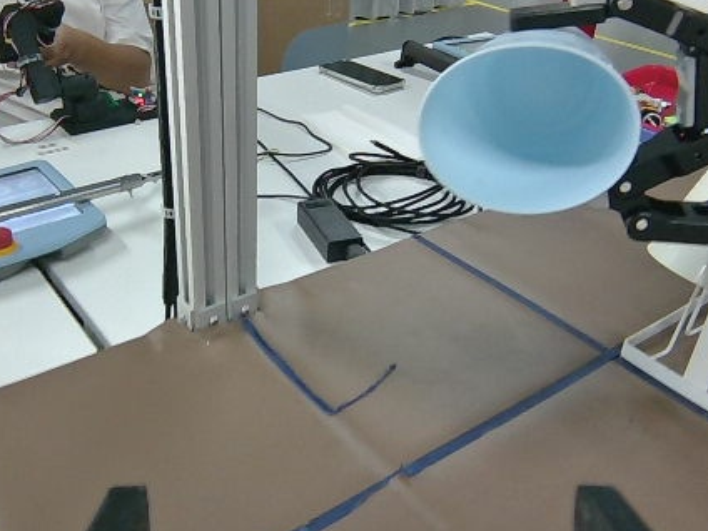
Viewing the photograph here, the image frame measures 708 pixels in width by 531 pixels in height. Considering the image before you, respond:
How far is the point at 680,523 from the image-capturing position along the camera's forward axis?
497 mm

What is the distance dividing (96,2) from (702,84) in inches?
39.44

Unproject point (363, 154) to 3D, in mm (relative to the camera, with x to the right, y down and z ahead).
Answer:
(11, -138, 958)

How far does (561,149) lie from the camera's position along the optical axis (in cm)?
33.0

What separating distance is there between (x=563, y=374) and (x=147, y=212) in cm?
47.6

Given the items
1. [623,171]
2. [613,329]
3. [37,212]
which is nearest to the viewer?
[623,171]

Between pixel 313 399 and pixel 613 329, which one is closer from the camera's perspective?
pixel 313 399

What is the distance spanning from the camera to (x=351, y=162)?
3.103ft

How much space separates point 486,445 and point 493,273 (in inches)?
7.11

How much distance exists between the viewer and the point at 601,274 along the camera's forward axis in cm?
67.8

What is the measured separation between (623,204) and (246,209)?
1.020 feet

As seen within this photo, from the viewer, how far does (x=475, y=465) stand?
1.674ft

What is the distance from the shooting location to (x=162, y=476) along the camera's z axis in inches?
18.72

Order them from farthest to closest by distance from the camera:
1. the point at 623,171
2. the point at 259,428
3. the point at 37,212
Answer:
the point at 37,212, the point at 259,428, the point at 623,171

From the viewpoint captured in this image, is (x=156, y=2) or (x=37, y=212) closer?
(x=156, y=2)

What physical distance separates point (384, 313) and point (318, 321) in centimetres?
5.4

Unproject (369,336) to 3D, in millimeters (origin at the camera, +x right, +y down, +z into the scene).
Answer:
(12, 53, 587)

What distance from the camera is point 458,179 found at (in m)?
0.34

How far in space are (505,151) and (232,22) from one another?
272 mm

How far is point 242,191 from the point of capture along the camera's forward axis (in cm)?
57.2

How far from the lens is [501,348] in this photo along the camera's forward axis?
0.59m

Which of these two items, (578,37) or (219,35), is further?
(219,35)

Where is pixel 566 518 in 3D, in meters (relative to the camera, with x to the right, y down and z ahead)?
(0.130, 0.154, 0.489)
